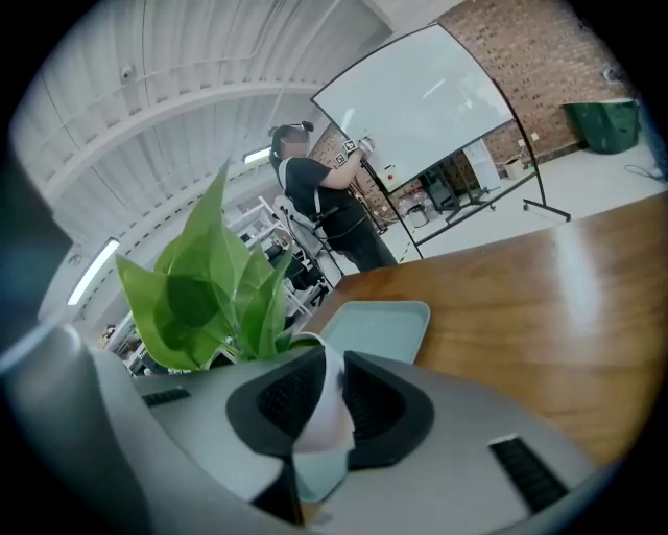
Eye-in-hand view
1. Could you estimate how far the point at column 232, row 143 is from the camera?
a: 1292.1cm b: 363.7cm c: 193.0cm d: 685.6cm
c
2. Which of the two, the point at column 394, row 372 or the point at column 433, row 285, is further from the camera?
a: the point at column 433, row 285 b: the point at column 394, row 372
a
3. I'd like to know which is nearer the camera: the point at column 400, row 167 or the point at column 405, row 284.
a: the point at column 405, row 284 b: the point at column 400, row 167
a
4. camera to the point at column 443, row 275 distance pls
a: 51.9cm b: 27.3cm c: 187.7cm d: 98.7cm
b
